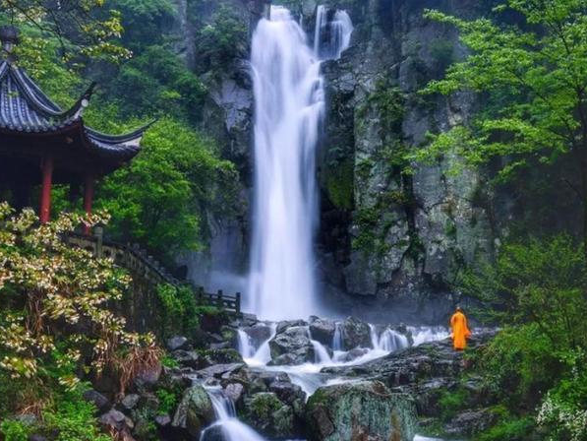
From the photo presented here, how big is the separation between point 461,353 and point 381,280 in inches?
477

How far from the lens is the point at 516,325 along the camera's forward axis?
52.0ft

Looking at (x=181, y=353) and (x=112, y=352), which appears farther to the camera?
(x=181, y=353)

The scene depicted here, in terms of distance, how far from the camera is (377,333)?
26518 millimetres

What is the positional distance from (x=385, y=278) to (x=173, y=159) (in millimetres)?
12421

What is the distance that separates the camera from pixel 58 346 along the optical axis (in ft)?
42.8

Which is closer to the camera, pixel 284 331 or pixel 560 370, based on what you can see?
pixel 560 370

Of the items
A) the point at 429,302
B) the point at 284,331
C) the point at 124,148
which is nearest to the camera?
the point at 124,148

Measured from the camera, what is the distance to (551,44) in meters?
14.2

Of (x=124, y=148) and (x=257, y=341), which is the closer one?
(x=124, y=148)

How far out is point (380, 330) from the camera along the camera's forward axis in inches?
1047

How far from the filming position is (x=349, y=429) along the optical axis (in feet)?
47.6

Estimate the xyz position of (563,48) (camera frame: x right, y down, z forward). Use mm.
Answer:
(5676, -3602, 13928)

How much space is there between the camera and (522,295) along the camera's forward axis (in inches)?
553

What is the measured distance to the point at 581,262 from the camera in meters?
14.8

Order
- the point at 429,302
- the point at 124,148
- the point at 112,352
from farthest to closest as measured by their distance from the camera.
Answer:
the point at 429,302 > the point at 124,148 > the point at 112,352

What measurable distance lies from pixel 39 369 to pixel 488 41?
11.6 metres

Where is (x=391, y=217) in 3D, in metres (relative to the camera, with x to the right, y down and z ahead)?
(4.92, -0.17, 33.18)

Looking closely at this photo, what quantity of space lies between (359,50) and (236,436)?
95.7 ft

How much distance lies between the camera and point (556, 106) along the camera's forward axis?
14.4m

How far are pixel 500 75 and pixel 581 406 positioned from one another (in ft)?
23.1

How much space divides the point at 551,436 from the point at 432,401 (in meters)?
4.91

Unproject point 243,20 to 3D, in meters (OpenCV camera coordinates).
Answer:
(-3.16, -12.61, 41.70)
